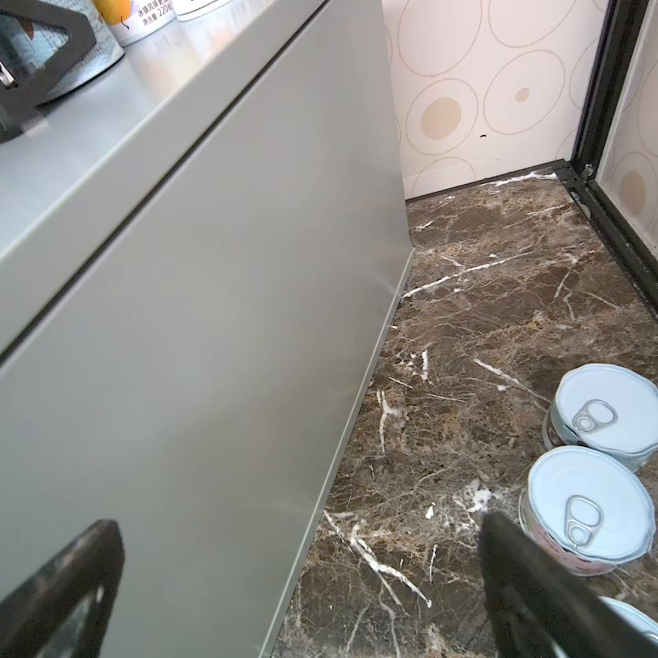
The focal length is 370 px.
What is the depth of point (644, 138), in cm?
47.0
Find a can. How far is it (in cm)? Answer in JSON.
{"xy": [608, 412], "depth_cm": 29.5}
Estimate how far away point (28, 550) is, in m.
0.134
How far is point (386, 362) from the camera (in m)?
0.457
